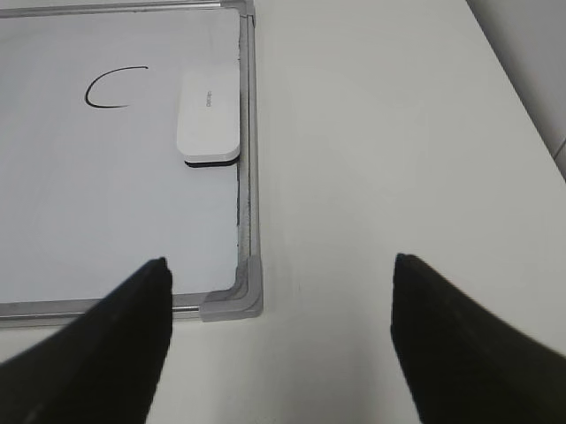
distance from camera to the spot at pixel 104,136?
about 0.450 meters

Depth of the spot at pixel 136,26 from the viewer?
about 0.572 meters

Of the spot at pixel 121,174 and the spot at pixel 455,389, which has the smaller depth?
the spot at pixel 455,389

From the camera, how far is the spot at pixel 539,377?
about 0.066 meters

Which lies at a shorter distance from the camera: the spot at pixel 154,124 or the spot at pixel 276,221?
the spot at pixel 276,221

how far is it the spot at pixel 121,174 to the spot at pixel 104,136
about 0.059 meters

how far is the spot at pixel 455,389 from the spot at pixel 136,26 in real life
about 0.598 meters

